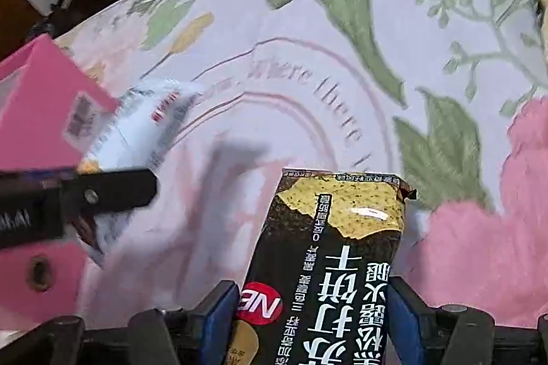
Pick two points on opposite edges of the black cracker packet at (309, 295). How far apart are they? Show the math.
Real size ≈ 4.2 cm
Edges: (244, 284), (385, 308)
Apparent size = √((385 - 244)² + (308 - 284)²) = 143 px
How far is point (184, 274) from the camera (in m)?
0.26
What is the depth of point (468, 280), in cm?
18.4
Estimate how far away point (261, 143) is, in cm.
28.5
